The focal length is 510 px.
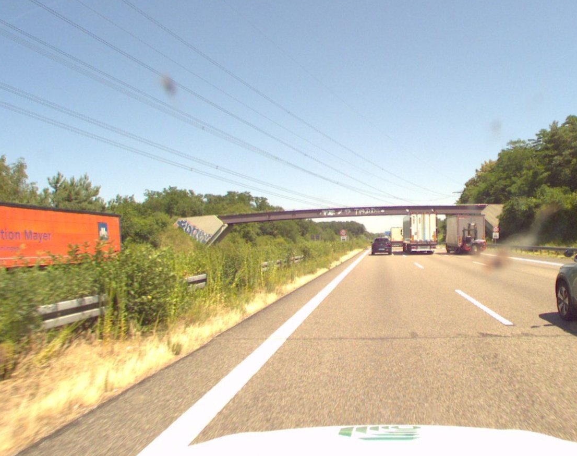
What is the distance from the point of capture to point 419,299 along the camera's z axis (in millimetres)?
12168

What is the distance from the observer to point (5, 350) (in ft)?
19.7

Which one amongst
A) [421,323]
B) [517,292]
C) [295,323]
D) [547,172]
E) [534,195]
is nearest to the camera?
[421,323]

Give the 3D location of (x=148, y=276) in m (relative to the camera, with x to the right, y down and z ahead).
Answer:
(-2.21, 0.80, 8.93)

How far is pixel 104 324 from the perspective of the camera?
793 centimetres

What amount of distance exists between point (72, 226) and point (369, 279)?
59.4ft

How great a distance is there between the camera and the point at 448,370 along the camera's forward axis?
5566 mm

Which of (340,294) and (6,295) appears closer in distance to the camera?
(6,295)

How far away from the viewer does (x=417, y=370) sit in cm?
562

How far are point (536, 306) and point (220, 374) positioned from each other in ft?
24.9

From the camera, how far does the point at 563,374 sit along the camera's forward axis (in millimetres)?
5108

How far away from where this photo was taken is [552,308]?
32.4 feet

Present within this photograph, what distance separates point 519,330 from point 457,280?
380 inches

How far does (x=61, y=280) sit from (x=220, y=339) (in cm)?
232

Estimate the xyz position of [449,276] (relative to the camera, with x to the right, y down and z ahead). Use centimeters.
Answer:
(640, 187, 1892)

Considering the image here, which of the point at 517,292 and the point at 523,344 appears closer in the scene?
the point at 523,344

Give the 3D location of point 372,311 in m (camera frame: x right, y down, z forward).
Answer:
(1.82, 1.71, 10.29)

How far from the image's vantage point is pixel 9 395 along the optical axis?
5.47m

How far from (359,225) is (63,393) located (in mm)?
58485

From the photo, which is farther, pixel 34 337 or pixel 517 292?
pixel 517 292

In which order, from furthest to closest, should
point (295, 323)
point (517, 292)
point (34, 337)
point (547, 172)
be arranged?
point (547, 172)
point (517, 292)
point (295, 323)
point (34, 337)

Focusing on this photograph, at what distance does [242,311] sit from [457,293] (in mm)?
6014

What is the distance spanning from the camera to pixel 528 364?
559 centimetres
